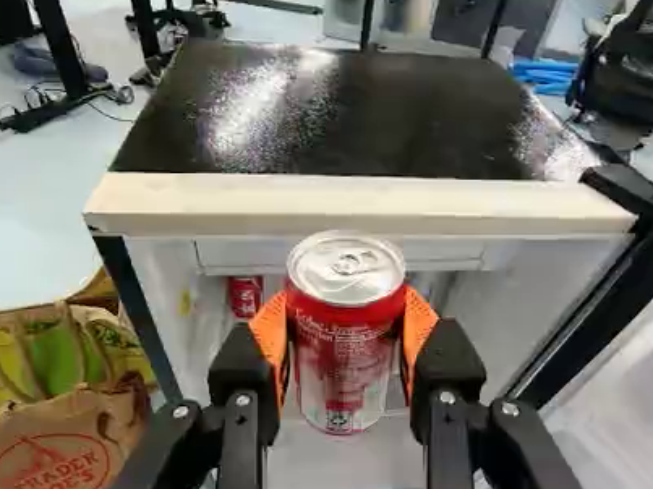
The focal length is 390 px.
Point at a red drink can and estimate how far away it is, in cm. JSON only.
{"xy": [345, 277], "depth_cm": 16.2}
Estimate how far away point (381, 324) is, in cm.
16.2
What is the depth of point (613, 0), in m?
2.673
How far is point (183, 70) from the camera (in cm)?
46.5
